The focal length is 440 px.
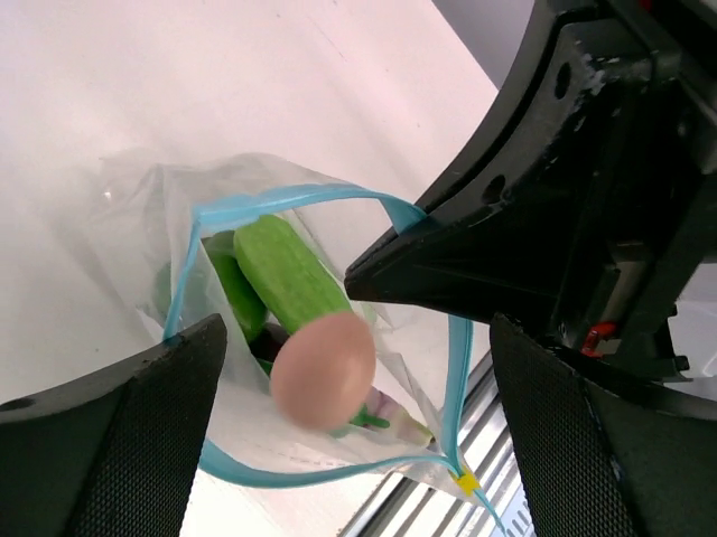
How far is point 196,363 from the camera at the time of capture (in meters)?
0.12

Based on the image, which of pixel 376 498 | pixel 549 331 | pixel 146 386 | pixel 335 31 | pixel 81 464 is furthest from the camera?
pixel 335 31

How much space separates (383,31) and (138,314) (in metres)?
0.46

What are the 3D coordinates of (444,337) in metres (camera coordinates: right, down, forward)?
(0.089, 0.074, 0.457)

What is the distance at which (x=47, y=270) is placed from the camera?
31.8cm

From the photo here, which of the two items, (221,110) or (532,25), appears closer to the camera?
(532,25)

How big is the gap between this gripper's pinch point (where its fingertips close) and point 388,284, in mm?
21

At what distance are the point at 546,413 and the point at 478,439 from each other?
36.6 cm

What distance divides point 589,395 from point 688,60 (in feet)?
0.23

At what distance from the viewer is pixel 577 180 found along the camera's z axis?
0.366ft

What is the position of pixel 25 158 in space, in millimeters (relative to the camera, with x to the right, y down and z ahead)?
(-254, -82, 334)

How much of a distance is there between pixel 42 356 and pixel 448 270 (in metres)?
0.30

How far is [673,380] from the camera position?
0.36 metres

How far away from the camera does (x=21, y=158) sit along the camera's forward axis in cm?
33.3

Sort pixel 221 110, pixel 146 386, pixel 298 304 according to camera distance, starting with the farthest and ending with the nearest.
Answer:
1. pixel 221 110
2. pixel 298 304
3. pixel 146 386

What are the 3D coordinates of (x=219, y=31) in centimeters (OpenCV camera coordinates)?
(-14.4, -24.2, 45.2)

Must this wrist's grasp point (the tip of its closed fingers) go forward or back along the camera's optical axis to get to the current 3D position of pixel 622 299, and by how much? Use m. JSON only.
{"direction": "back", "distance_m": 0.027}

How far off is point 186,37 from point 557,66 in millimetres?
428

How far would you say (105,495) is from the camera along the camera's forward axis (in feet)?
0.27

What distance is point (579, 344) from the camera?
137mm

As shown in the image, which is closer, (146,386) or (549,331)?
(146,386)

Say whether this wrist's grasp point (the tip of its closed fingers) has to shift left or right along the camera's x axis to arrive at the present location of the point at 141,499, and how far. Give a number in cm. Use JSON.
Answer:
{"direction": "left", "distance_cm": 4.5}

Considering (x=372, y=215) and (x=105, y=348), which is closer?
(x=105, y=348)

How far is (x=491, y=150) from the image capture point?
0.13m

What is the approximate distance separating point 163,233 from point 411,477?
29.7 centimetres

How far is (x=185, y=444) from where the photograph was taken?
0.12 meters

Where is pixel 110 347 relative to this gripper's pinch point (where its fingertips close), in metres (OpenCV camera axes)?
(-0.180, 0.042, 0.171)
